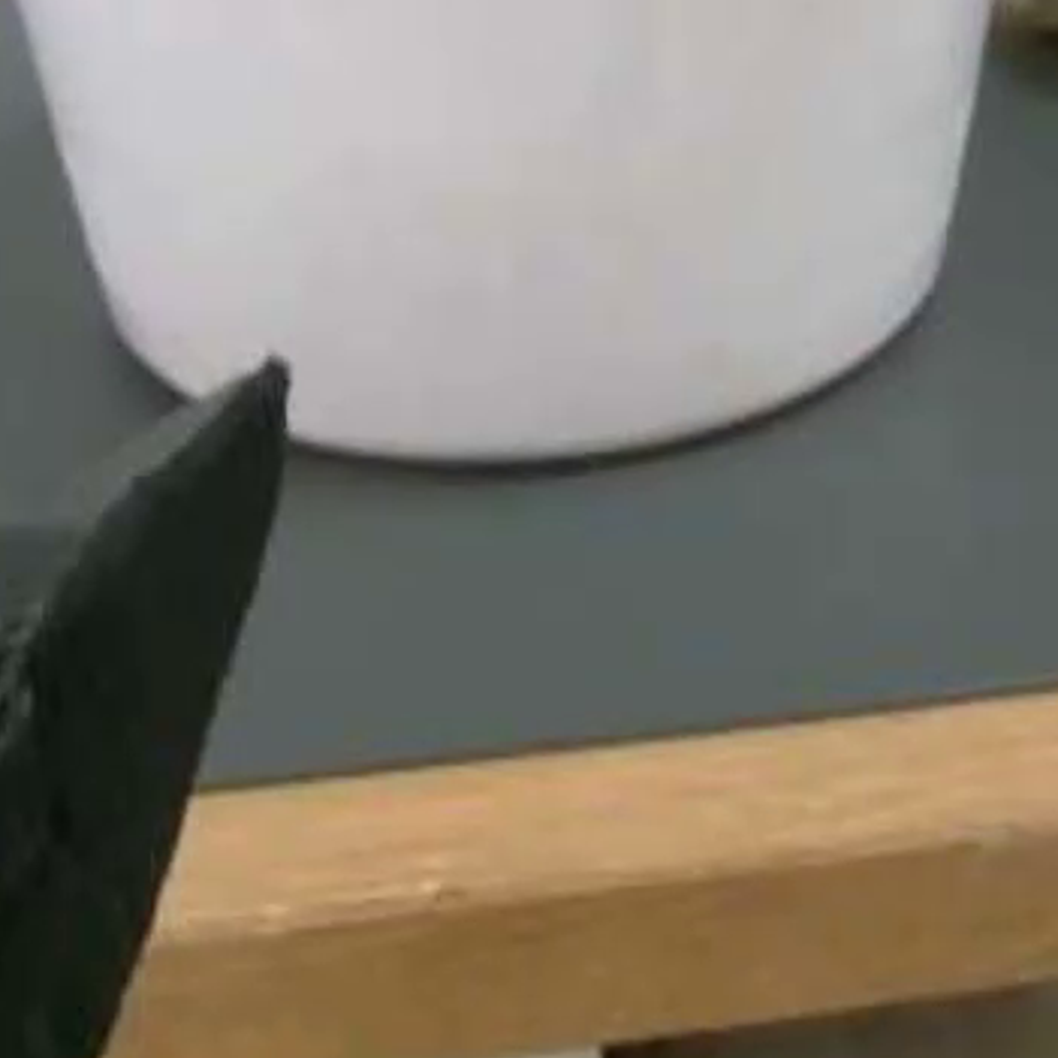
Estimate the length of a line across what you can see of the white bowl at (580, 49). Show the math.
Real size ≈ 17.5 cm
Edge pixels: (38, 62), (981, 41)
Size in pixels = √((981 - 38)² + (62 - 41)²) = 943 px
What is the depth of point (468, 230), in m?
0.24
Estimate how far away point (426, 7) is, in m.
0.23
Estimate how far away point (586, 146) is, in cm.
23.9
